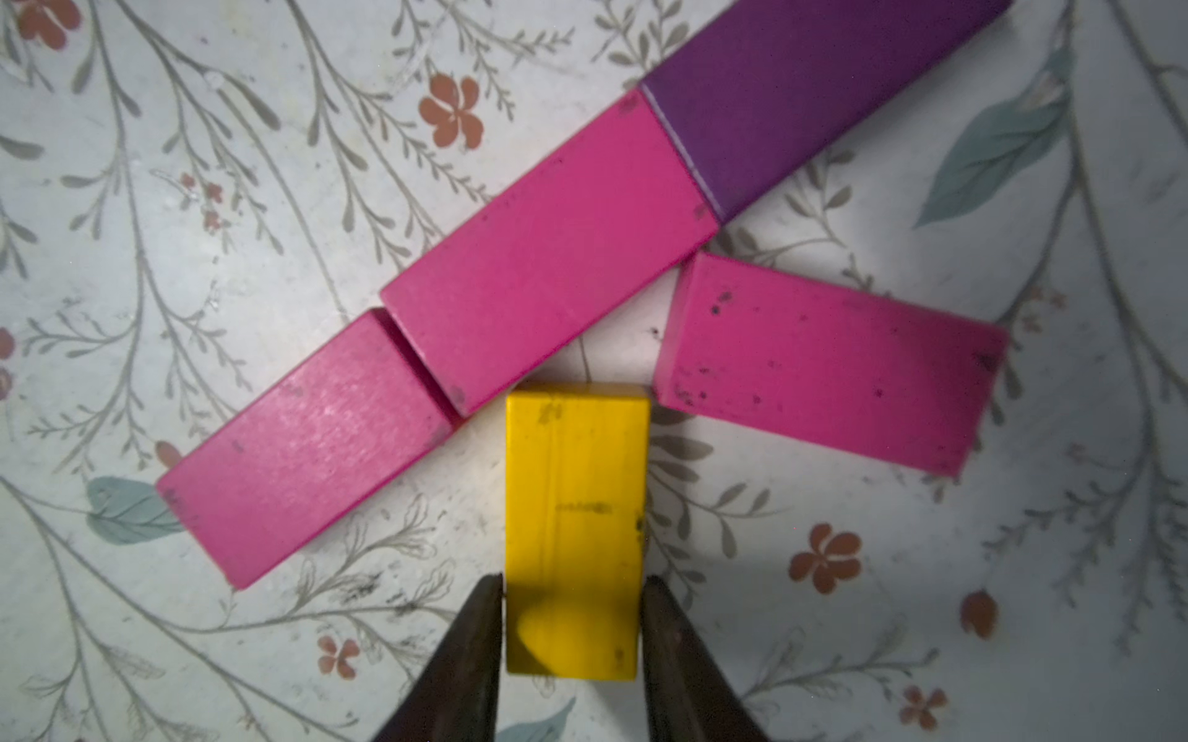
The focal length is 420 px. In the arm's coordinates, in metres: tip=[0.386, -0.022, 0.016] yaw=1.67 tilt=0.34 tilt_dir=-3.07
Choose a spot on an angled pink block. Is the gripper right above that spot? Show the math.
Angled pink block: pixel (830, 360)
Spot straight below the gripper: (577, 601)
Offset right in the picture: about 0.048 m
Offset up in the picture: about 0.052 m
Picture right, in the arm's axes = (cos(yaw), sin(yaw)) = (cos(1.67), sin(1.67)) = (-0.099, 0.995)
Picture up, in the arm's axes = (-sin(yaw), cos(yaw)) = (-0.995, -0.099)
Move = offset right * picture right + offset up * picture up = 0.048 * (-0.099, 0.995) + 0.052 * (-0.995, -0.099) = (-0.056, 0.043) m
Goal = tip + move = (0.386, -0.022) + (-0.056, 0.043) = (0.330, 0.021) m
Length of the move = sqrt((-0.056)^2 + 0.043^2) = 0.071 m
Lined up (within 0.02 m)? 0.071 >= 0.02, so no
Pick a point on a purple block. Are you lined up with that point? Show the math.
Purple block: pixel (804, 91)
Spot straight below the gripper: (577, 601)
Offset right in the picture: about 0.040 m
Offset up in the picture: about 0.098 m
Picture right, in the arm's axes = (cos(yaw), sin(yaw)) = (cos(1.67), sin(1.67)) = (-0.099, 0.995)
Picture up, in the arm's axes = (-sin(yaw), cos(yaw)) = (-0.995, -0.099)
Move = offset right * picture right + offset up * picture up = 0.040 * (-0.099, 0.995) + 0.098 * (-0.995, -0.099) = (-0.101, 0.030) m
Goal = tip + move = (0.386, -0.022) + (-0.101, 0.030) = (0.285, 0.008) m
Length of the move = sqrt((-0.101)^2 + 0.030^2) = 0.105 m
Lined up (within 0.02 m)? 0.105 >= 0.02, so no
